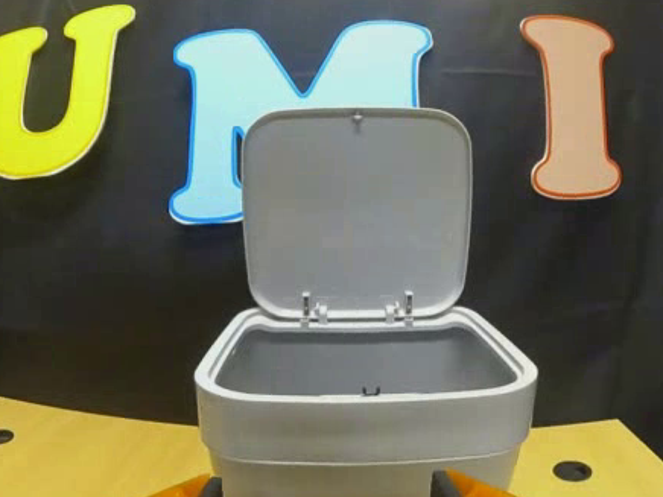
Input: check: width of the lid at (x=356, y=181) < 44 centimeters?
a) No
b) Yes
Output: b)
Input: How far is the lid at (x=356, y=181) from where the picture was taken?
a) 39 centimeters
b) 26 centimeters
c) 58 centimeters
Output: a)
